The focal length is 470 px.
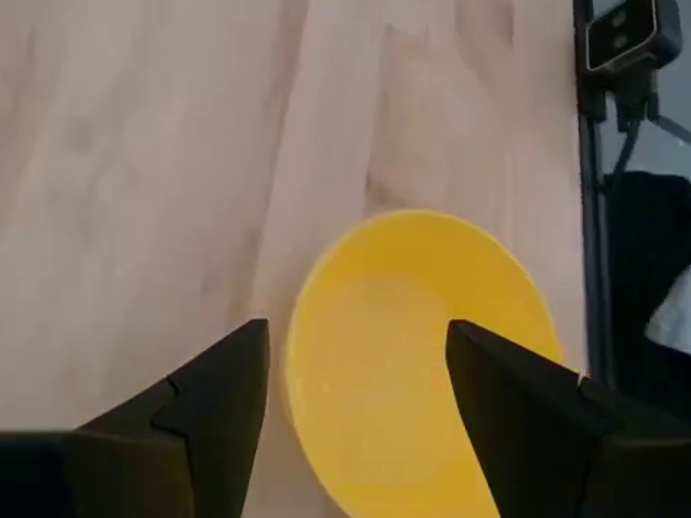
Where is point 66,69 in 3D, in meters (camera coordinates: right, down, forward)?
(-0.116, -0.079, 0.187)

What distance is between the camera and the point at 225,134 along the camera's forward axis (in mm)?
214

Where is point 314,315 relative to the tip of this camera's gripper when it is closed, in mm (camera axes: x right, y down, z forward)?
(-18, 5, 97)

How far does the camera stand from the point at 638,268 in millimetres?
333

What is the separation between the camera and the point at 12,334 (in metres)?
0.155

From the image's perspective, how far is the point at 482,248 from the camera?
8.11 inches

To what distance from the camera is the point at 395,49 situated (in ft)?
0.927

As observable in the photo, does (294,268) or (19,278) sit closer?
(19,278)

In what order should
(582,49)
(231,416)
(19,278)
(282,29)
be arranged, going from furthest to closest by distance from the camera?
(582,49) > (282,29) > (19,278) > (231,416)

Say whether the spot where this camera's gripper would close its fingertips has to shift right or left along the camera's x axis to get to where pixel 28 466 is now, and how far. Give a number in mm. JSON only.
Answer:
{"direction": "left", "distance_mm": 28}

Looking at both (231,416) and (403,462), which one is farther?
(403,462)

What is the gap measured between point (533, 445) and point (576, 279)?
0.258 m

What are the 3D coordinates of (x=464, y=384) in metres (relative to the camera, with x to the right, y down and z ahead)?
(0.025, 0.026, 0.098)

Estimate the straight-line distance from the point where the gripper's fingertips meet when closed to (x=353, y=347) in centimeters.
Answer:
10.6

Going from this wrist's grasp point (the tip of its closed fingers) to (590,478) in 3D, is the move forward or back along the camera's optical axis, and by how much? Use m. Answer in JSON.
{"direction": "back", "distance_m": 0.048}

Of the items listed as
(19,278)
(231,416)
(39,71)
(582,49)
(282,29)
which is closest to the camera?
(231,416)

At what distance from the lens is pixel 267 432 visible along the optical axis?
187 millimetres

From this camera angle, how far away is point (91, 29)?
19.7cm

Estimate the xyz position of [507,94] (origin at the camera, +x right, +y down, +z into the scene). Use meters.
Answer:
(0.109, -0.112, 0.322)

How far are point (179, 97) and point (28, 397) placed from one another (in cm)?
13.8

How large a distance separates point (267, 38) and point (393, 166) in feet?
0.309

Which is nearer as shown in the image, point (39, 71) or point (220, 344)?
point (220, 344)

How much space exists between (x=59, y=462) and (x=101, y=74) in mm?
204

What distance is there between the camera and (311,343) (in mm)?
204

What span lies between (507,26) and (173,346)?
320 millimetres

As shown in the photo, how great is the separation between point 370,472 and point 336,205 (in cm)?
12.5

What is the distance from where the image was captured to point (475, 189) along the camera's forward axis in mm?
283
